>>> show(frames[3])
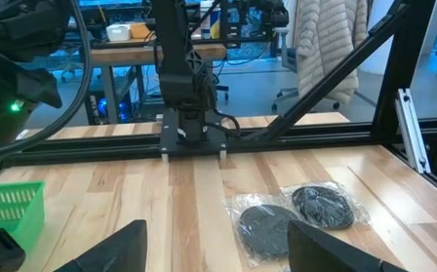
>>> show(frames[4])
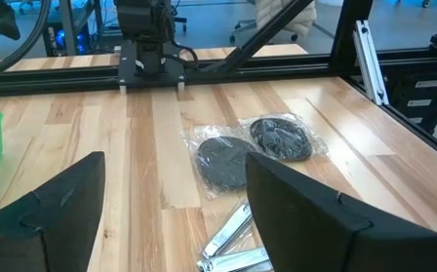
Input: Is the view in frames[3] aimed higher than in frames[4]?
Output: Yes.
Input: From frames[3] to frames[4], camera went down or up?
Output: Down.
